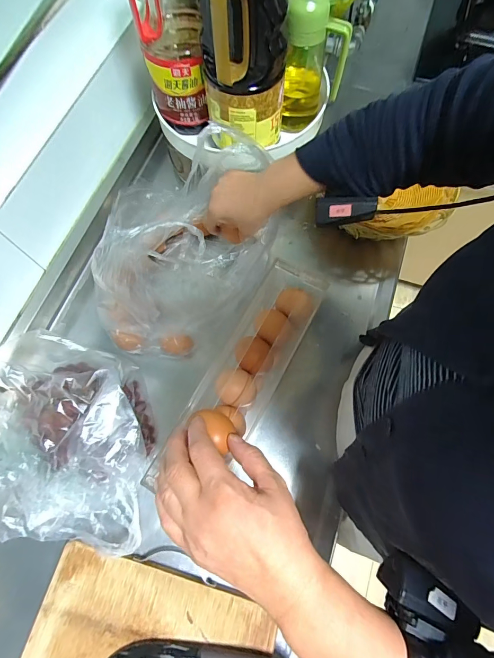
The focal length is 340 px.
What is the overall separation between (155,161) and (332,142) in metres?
0.426

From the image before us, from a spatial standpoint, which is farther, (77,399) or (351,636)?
(77,399)

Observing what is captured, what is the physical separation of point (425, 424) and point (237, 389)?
0.208 metres

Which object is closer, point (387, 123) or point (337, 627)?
point (337, 627)

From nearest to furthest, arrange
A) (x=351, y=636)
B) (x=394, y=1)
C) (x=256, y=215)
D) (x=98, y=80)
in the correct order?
1. (x=351, y=636)
2. (x=256, y=215)
3. (x=98, y=80)
4. (x=394, y=1)

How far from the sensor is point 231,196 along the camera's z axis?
0.458 m

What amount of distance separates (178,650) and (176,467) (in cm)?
30.9

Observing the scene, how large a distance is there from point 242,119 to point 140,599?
651mm

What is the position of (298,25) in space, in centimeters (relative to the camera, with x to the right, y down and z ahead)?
(6.5, -38.6, 42.9)

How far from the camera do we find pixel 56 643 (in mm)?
416

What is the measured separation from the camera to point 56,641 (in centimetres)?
41.6

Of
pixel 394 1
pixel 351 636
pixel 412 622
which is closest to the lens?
pixel 351 636

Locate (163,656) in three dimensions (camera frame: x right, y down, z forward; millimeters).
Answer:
(-100, 393, 404)

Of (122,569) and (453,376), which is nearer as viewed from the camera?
(453,376)

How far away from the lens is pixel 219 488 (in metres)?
0.249

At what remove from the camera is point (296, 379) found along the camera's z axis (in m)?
0.543

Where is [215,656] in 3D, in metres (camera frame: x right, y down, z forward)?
(-0.037, 0.386, 0.397)

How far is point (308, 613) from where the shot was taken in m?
0.229

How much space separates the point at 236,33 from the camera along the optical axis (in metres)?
0.383

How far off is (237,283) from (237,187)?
0.134m

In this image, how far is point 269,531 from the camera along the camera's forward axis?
24.3 cm

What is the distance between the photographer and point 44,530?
45.9 cm

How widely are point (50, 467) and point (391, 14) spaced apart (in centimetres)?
119.3
